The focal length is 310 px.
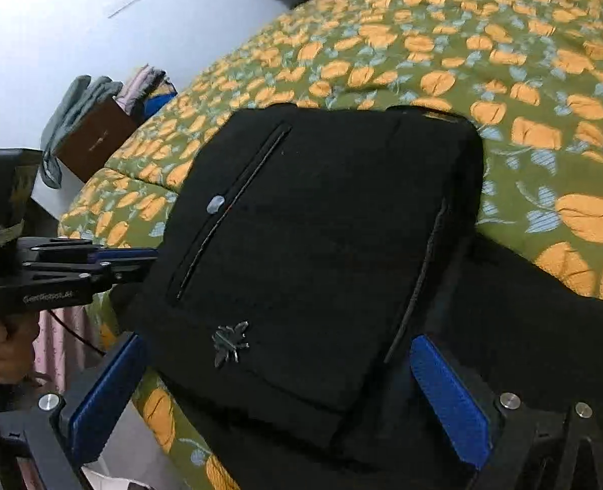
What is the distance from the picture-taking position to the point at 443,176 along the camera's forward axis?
137 mm

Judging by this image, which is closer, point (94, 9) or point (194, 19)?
point (94, 9)

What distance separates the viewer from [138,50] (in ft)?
4.854

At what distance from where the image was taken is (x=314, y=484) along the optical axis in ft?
0.353

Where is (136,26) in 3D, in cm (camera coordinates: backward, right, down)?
(-139.5, -101.1, -139.4)

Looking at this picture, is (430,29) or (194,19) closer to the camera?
(430,29)

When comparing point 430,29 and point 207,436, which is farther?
point 430,29

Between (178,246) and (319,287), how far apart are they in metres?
0.106

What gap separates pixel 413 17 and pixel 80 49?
1.860 m

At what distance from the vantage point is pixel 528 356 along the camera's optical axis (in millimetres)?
105

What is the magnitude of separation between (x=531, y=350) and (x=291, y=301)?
0.116 meters

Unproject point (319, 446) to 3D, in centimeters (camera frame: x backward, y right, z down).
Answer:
(-11.4, 0.9, 8.7)

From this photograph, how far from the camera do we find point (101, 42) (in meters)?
1.281

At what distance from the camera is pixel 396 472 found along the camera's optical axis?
0.323 ft

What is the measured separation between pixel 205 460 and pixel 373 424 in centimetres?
10.4

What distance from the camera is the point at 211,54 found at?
73.53 inches

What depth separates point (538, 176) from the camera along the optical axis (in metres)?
0.163

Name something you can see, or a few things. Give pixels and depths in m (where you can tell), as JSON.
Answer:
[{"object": "pants", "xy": [323, 226]}, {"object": "small silver insect badge", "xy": [230, 342]}, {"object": "brown box", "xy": [96, 140], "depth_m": 1.179}]
